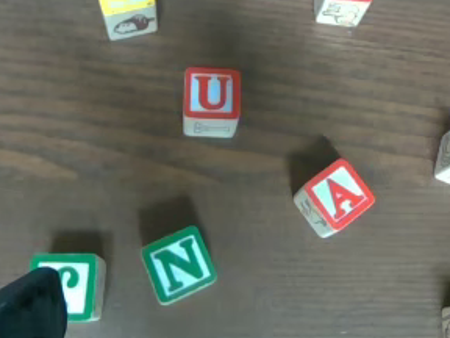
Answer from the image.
The green-edged block at pixel (177, 258) less wide than 7 cm? Return JSON.

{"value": true}

